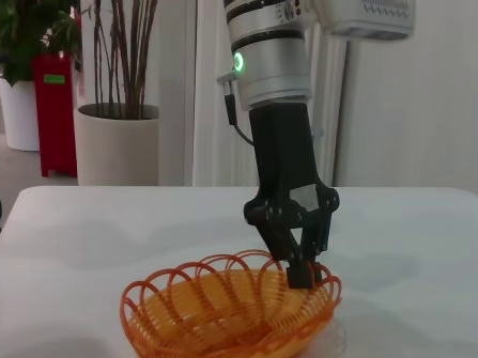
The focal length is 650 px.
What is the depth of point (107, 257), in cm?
61.7
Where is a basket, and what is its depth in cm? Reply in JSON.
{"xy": [214, 330], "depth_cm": 49.4}
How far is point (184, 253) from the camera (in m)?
0.635
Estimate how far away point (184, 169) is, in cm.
218.6
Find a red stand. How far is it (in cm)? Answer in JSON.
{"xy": [55, 77], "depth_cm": 319.8}
